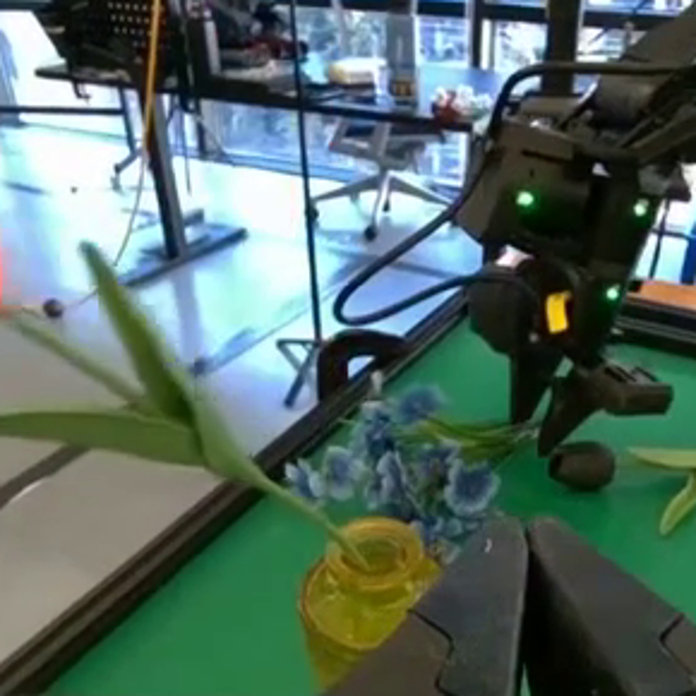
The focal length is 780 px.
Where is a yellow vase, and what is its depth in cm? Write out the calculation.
Location: (361, 591)
Edges: (307, 653), (410, 526)
Span in the image = √((410 − 307)² + (653 − 526)²) = 164 px
True span ≈ 7.6 cm
Distance = focal length × true span / span in the image = 780 × 7.6 / 164 = 36.1 cm
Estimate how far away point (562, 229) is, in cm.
49.9
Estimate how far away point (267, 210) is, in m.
3.514
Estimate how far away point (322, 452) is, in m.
0.581
